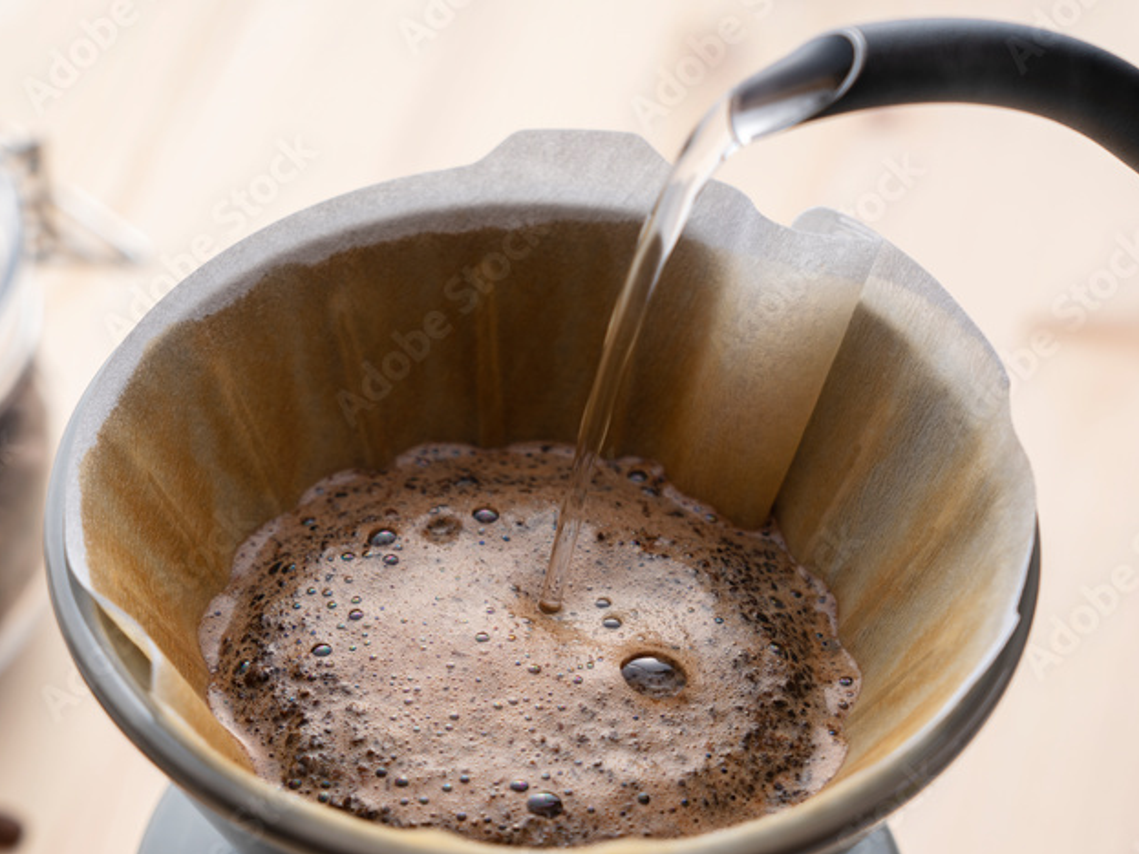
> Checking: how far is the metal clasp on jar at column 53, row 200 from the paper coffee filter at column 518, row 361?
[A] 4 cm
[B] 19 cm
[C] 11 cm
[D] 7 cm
B
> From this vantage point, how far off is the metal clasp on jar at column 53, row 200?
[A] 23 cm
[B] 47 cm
B
